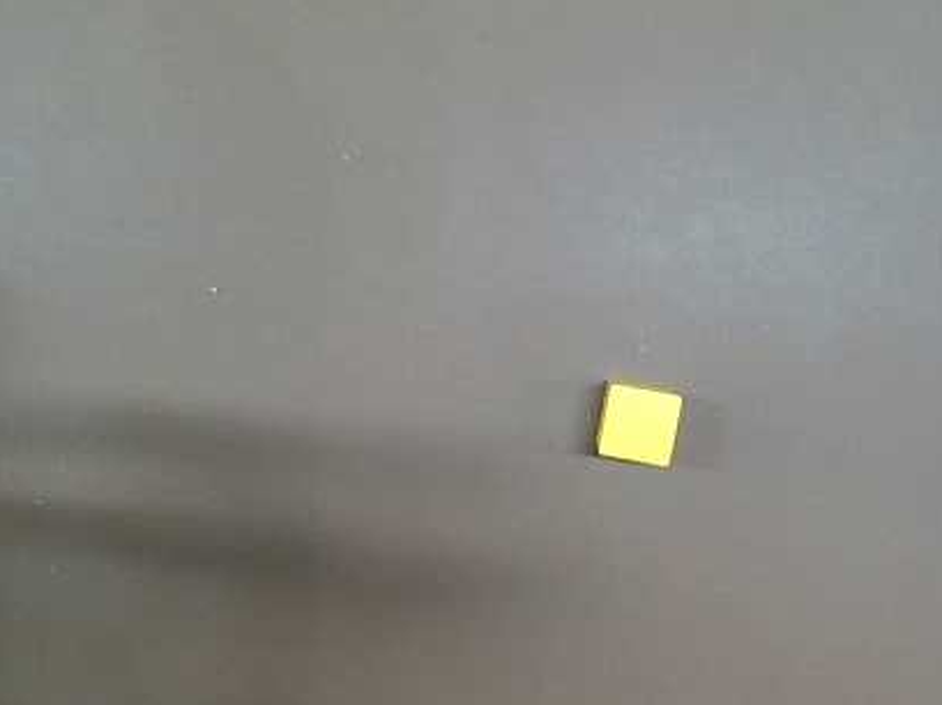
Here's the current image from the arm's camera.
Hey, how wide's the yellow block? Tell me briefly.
The estimated width of the yellow block is 51 mm.
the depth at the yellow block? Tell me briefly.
The camera sees the yellow block at a depth of 616 mm.
